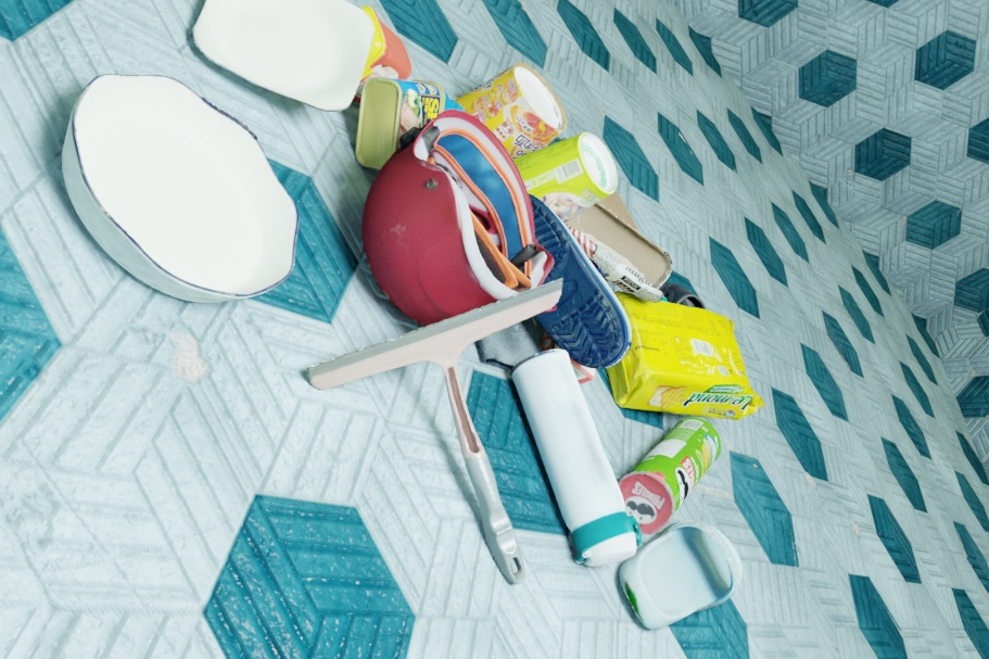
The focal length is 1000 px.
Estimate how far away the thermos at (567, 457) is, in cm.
103.7
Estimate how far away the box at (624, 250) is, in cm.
127.4
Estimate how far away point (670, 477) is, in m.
1.168
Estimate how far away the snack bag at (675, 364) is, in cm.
133.2
